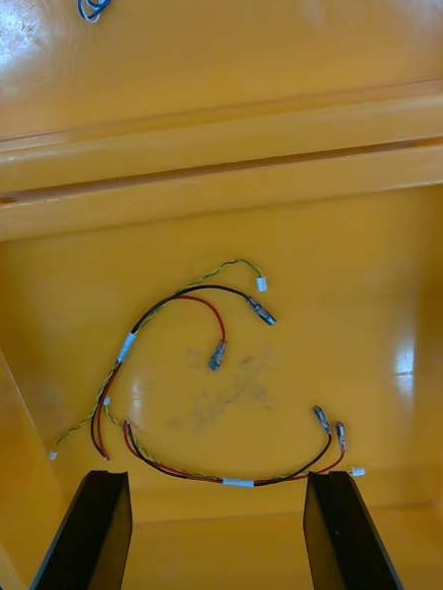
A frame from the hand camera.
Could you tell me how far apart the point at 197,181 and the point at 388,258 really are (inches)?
My estimate is 5.3 in.
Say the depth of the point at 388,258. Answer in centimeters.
Close to 22.9 cm.
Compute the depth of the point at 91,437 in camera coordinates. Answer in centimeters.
29.0 cm from the camera.
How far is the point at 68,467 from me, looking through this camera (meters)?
The point at 68,467 sits about 0.304 m away.
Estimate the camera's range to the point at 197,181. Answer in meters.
About 0.149 m from the camera.
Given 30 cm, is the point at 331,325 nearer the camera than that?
yes
